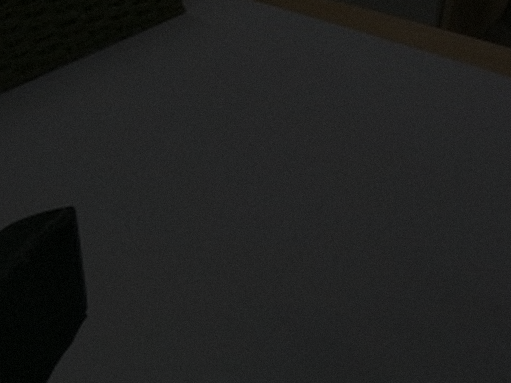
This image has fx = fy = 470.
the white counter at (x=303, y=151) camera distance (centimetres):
33
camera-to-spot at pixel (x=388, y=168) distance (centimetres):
31
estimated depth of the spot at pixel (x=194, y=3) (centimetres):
54
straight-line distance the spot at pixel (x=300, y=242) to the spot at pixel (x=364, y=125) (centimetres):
12
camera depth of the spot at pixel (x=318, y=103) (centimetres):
37
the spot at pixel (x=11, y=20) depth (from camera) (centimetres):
39
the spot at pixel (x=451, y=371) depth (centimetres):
21
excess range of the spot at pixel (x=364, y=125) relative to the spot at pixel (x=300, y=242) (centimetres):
8
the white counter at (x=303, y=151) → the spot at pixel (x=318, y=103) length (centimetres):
6
